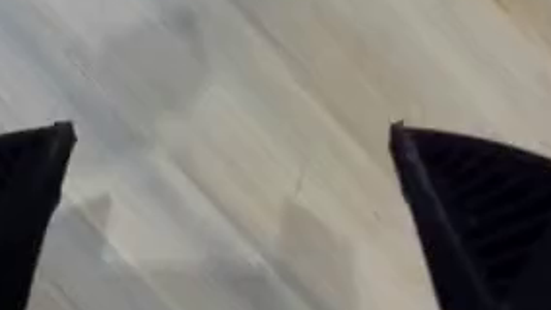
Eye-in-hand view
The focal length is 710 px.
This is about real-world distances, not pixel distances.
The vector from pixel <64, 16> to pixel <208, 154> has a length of 11.4 cm.
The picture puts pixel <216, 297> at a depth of 40.7 cm.
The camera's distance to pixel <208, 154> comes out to 41.0 cm.
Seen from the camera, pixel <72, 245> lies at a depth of 38.8 cm.
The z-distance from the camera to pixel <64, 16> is 39.1 cm.
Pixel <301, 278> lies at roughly 42.2 cm from the camera.
